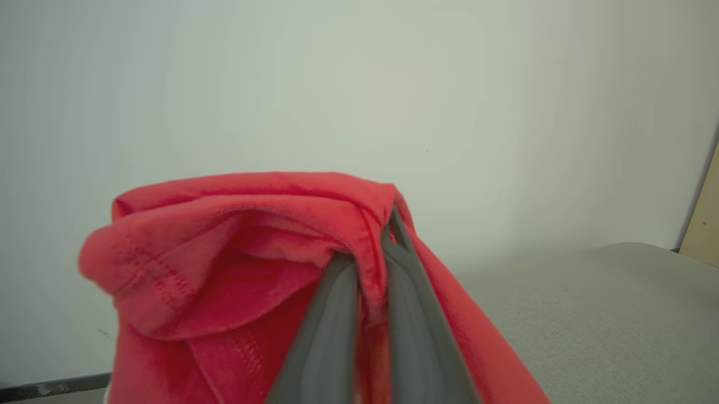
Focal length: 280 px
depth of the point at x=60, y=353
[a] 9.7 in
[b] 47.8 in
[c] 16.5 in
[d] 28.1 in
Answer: d
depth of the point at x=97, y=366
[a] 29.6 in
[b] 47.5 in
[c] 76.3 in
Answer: a
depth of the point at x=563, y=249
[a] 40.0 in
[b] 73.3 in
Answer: a
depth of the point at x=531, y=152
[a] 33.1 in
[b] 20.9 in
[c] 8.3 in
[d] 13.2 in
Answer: a
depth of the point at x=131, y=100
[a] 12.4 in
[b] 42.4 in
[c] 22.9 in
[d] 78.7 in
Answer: c
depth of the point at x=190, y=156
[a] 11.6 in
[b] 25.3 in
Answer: b
